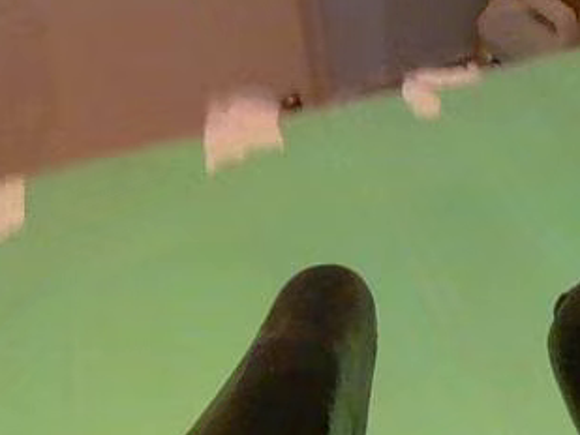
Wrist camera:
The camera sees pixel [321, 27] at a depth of 0.992m.
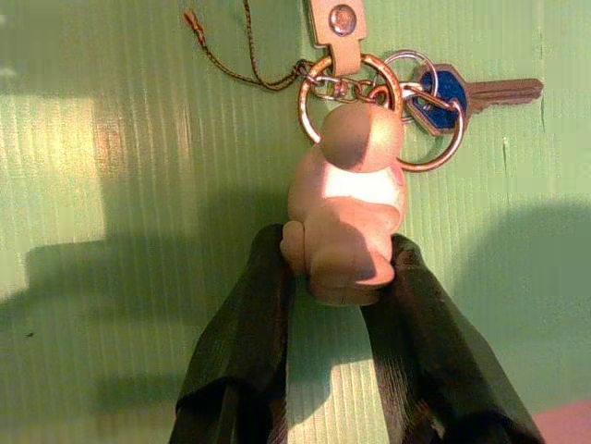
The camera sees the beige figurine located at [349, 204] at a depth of 0.083m.
